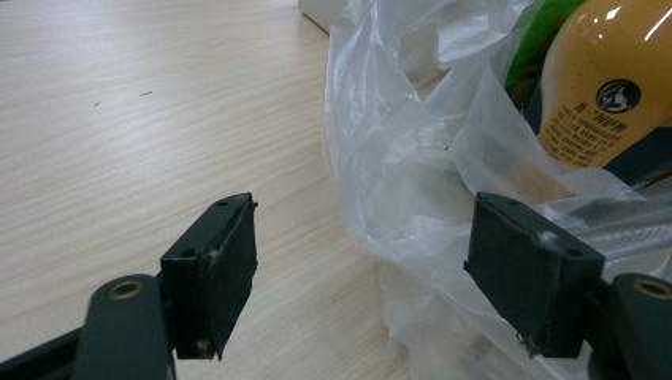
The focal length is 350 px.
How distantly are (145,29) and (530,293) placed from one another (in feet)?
1.24

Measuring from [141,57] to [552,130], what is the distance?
1.009 ft

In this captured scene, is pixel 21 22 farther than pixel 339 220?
Yes

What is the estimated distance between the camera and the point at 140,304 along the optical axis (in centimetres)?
6.1

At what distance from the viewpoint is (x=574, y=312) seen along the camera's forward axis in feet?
0.21

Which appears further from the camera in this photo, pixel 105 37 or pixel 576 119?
pixel 105 37

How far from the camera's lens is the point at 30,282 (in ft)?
0.51

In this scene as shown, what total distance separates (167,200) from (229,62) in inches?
6.16

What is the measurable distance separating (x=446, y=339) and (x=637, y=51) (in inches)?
5.16

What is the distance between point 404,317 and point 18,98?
0.29 meters

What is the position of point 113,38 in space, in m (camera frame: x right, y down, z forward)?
(-0.198, -0.135, 0.304)

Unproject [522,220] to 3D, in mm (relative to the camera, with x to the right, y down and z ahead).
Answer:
(41, 7, 76)

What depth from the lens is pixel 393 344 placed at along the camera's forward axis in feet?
0.52

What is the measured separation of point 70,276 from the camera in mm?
161

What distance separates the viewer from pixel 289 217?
200 millimetres

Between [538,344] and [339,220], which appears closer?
[538,344]

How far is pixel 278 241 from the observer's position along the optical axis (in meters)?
0.19

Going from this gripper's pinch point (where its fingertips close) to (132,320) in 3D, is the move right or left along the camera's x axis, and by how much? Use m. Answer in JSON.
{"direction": "left", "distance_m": 0.043}

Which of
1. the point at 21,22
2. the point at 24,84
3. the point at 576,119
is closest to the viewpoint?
the point at 576,119

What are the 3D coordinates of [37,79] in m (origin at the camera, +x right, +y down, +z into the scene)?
(-0.221, -0.082, 0.253)

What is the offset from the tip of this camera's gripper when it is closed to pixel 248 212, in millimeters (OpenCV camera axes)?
(-34, -1, -17)

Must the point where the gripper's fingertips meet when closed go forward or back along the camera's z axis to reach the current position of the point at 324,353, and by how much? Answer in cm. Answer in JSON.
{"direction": "forward", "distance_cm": 4.0}

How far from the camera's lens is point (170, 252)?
0.07m

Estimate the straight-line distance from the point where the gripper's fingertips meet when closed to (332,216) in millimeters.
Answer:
92

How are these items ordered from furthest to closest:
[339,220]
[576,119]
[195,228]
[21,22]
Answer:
1. [21,22]
2. [339,220]
3. [576,119]
4. [195,228]

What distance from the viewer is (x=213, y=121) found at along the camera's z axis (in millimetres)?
246

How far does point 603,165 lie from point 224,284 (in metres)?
0.13
